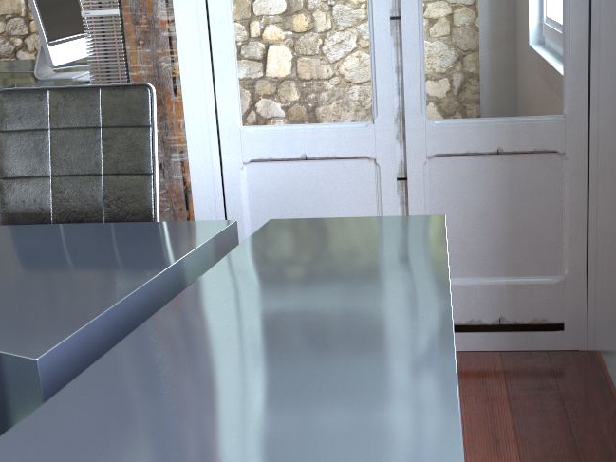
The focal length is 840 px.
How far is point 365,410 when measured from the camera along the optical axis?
1073 millimetres

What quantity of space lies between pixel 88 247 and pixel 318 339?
0.68 meters

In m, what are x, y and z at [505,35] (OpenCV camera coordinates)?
(0.56, -0.55, 2.31)

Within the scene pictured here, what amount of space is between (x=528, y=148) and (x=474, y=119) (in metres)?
0.18

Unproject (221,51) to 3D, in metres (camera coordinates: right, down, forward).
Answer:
(-0.25, -0.52, 2.43)

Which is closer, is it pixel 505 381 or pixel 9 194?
pixel 9 194

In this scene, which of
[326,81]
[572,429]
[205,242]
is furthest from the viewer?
[326,81]

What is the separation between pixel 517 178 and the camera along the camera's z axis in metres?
2.45

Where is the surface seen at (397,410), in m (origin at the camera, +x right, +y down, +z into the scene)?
(0.11, 0.22, 1.07)

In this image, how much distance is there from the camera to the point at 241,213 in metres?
2.58

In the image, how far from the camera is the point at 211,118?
8.19 feet

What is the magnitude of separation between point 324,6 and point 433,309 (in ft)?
4.21

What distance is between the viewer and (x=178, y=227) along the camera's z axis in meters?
1.84

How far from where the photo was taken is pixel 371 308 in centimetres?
136

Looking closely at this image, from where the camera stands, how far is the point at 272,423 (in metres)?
1.06

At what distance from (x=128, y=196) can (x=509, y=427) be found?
115 centimetres

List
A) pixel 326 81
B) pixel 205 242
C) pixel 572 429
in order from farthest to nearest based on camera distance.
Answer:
pixel 326 81 → pixel 572 429 → pixel 205 242

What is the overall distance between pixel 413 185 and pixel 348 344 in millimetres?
1292

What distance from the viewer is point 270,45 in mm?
2415

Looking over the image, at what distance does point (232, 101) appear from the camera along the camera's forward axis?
2.47 m

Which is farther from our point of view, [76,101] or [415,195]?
[415,195]

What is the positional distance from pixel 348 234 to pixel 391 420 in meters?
0.71

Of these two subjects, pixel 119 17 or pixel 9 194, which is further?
pixel 119 17
